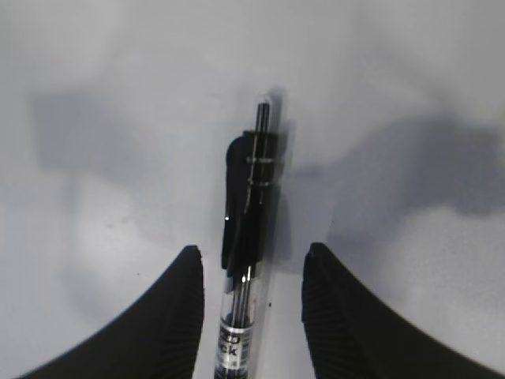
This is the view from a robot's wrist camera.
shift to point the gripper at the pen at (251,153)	1 mm right / 29 mm up
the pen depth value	121 mm
